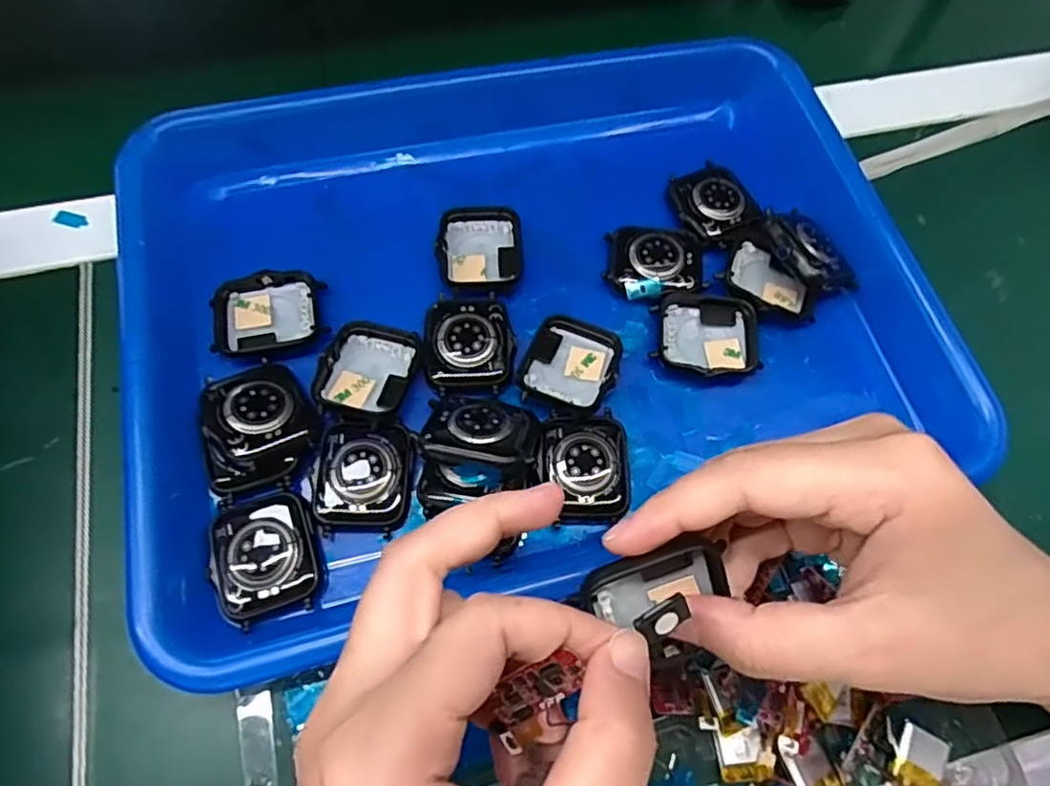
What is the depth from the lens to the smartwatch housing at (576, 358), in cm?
27.1
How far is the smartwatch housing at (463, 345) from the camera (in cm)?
26.9
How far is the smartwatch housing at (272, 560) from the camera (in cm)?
23.3
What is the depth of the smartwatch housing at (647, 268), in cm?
29.2
